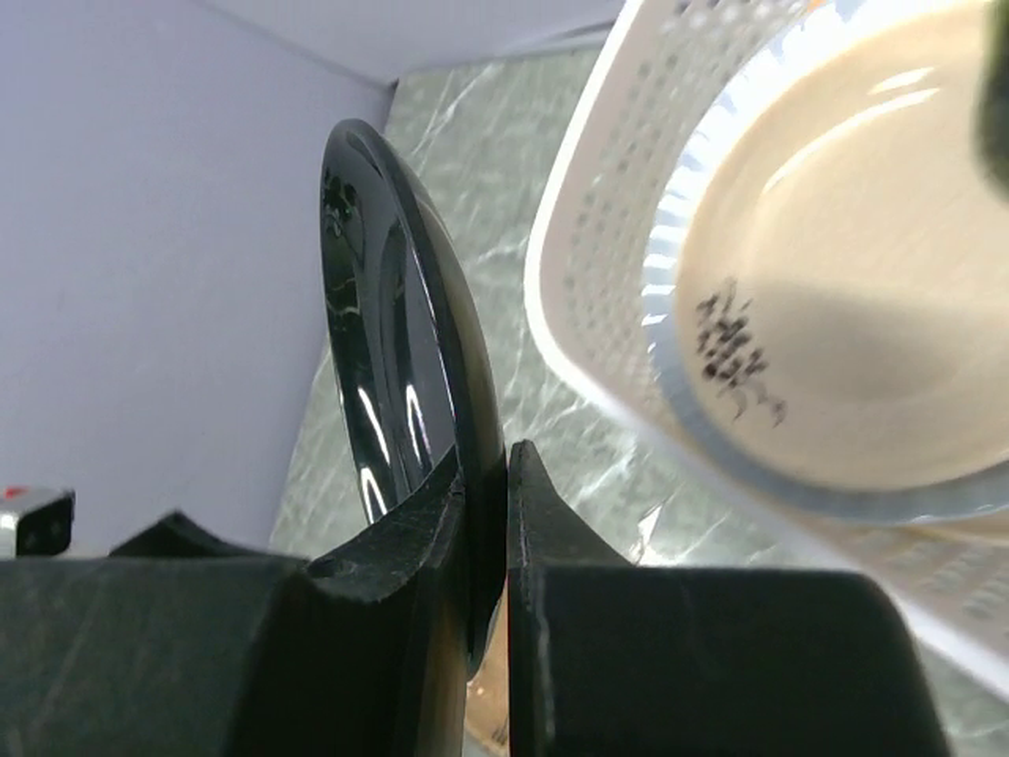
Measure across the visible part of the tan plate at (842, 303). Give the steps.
Physical size ≈ 14.2 cm
Edge pixels: (841, 54), (841, 488)
Size in pixels = 488 − 54 = 434 px
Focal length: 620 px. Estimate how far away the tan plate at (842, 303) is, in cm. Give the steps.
Depth = focal length × physical size ÷ size in pixels = 620 × 14.2 ÷ 434 = 20.3 cm
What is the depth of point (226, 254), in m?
0.682
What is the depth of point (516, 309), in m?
0.478
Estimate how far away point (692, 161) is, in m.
0.256
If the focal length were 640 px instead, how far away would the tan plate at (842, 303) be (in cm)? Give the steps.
Depth = focal length × physical size ÷ size in pixels = 640 × 14.2 ÷ 434 = 20.9 cm
